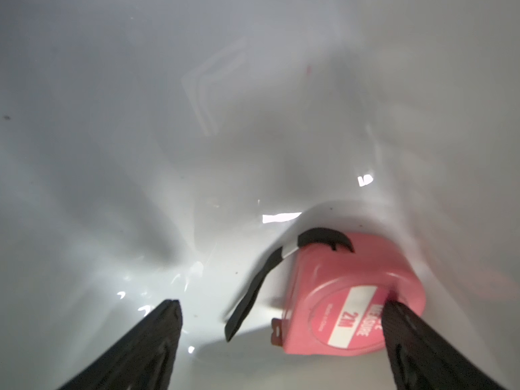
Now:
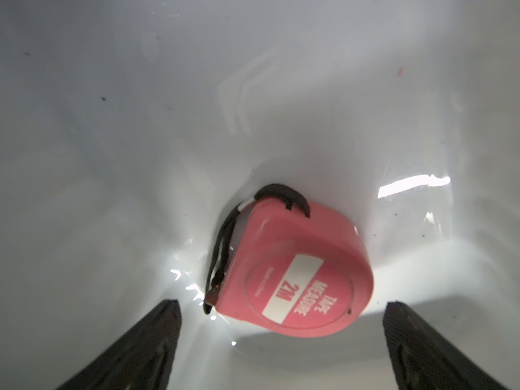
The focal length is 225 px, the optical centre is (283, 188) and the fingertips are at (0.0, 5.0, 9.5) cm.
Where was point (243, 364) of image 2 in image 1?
[205, 370]
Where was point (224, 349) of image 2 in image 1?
[185, 357]
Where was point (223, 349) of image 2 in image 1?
[184, 357]
